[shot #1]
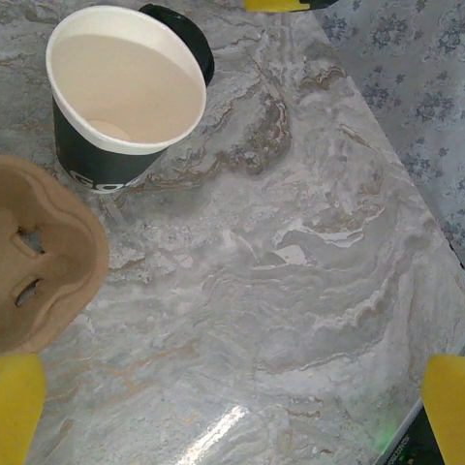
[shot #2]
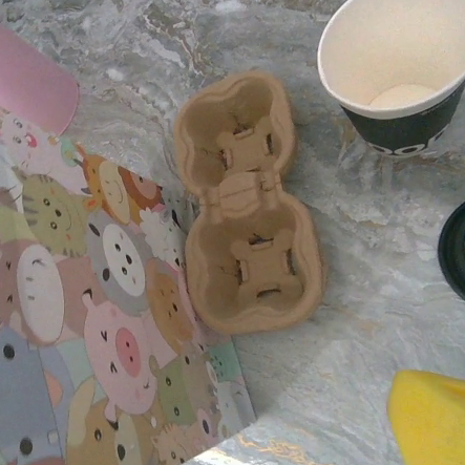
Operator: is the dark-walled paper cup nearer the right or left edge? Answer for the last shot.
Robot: Right
